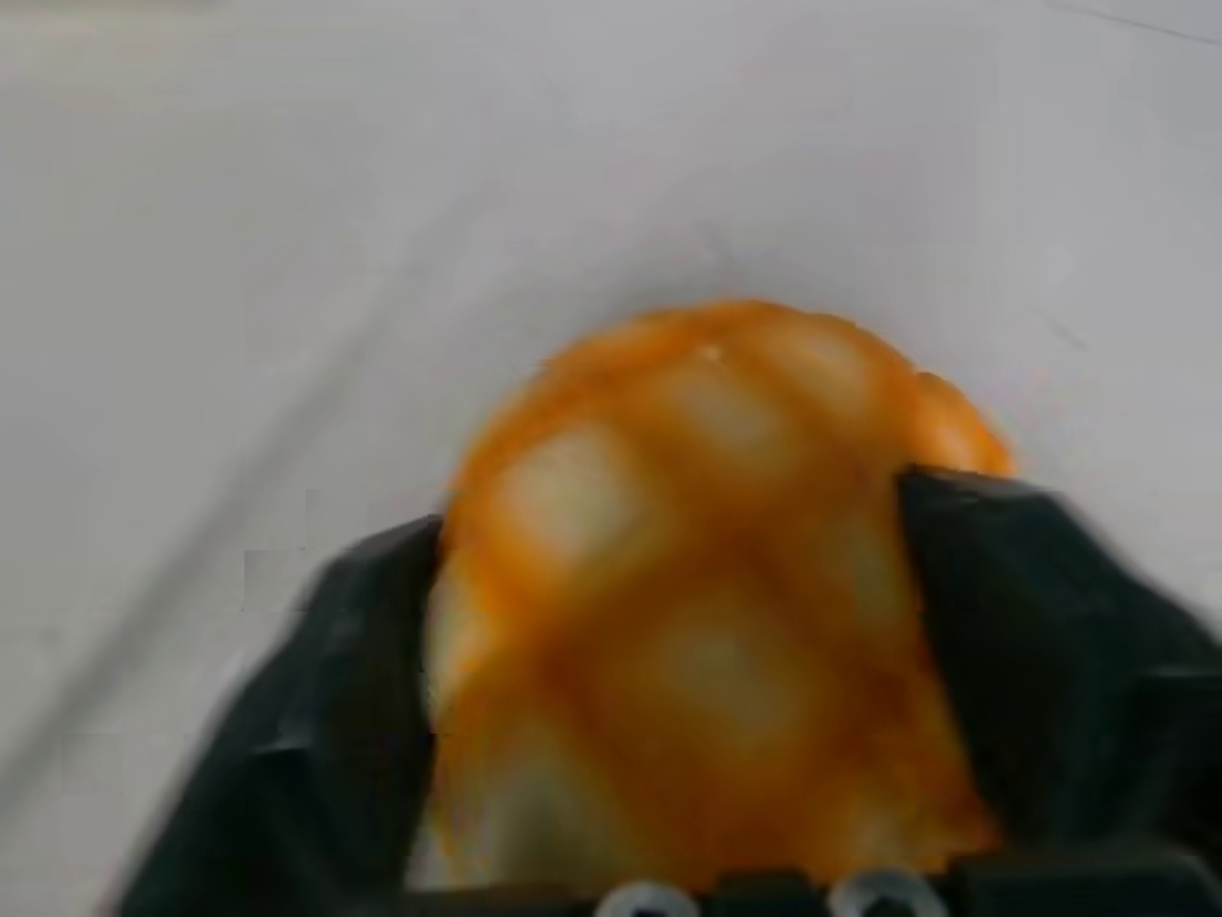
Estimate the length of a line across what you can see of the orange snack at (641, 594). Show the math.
Real span ≈ 5.4 cm
Edge pixels: (436, 587), (919, 604)
Span in the image = √((919 − 436)² + (604 − 587)²) = 483 px
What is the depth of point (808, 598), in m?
0.078
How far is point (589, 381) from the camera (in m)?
0.094
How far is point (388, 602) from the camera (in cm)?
7.9
